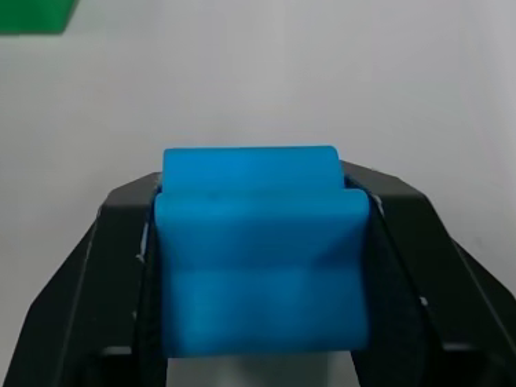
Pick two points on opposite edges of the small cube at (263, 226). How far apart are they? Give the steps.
Real span ≈ 3.1 cm
Endpoints: (260, 147), (268, 353)
Span in pixels = √((268 - 260)² + (353 - 147)²) = 206 px
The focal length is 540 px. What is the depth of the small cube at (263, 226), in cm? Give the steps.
Distance from the camera = focal length · real span / span in pixels = 540 · 3.1 / 206 = 8.1 cm
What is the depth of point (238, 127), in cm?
13.1
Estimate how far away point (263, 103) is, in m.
0.13
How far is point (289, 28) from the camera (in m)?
0.15
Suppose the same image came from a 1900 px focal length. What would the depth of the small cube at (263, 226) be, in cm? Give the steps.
Distance from the camera = focal length · real span / span in pixels = 1900 · 3.1 / 206 = 28.6 cm
